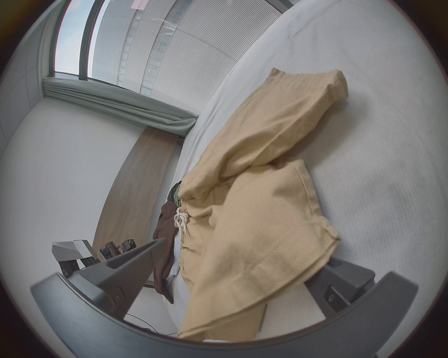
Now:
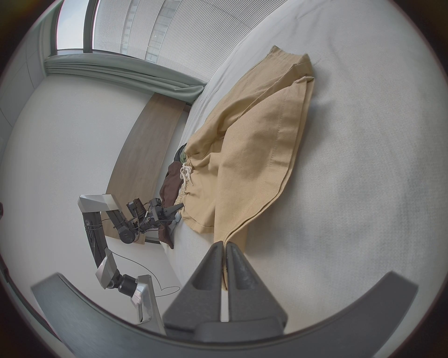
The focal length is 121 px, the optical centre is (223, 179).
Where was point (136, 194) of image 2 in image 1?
[128, 235]
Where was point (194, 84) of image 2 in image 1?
[186, 117]
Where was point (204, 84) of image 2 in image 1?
[196, 116]
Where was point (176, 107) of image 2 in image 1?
[168, 141]
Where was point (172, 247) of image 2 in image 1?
[172, 302]
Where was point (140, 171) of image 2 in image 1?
[132, 209]
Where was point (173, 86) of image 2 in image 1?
[165, 120]
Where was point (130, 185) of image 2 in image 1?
[121, 224]
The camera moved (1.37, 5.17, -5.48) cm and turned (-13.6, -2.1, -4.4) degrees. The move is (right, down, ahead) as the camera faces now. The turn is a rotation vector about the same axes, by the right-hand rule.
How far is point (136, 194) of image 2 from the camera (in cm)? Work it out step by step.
Match in image 1: (128, 235)
Lens distortion: too large to triangulate
Estimated depth ≈ 82.9 cm
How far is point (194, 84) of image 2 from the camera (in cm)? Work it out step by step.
Match in image 1: (186, 117)
Lens distortion: too large to triangulate
Estimated depth ≈ 101.5 cm
